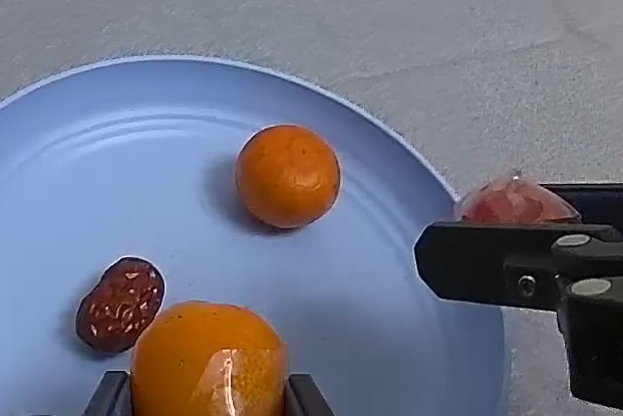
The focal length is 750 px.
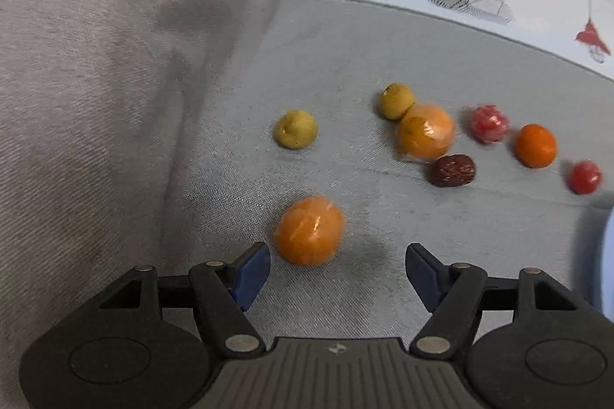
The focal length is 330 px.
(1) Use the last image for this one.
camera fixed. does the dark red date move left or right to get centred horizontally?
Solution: Left
